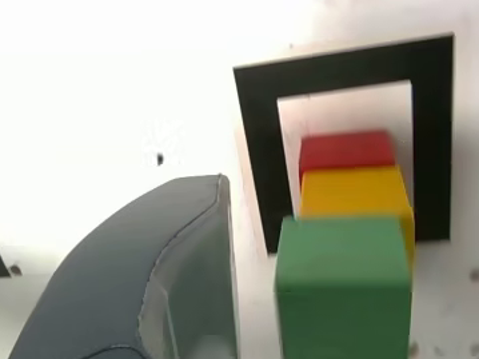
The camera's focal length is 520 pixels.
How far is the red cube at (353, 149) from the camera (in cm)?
23.2
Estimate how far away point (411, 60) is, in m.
0.231
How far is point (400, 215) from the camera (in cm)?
18.3
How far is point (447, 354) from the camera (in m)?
0.313
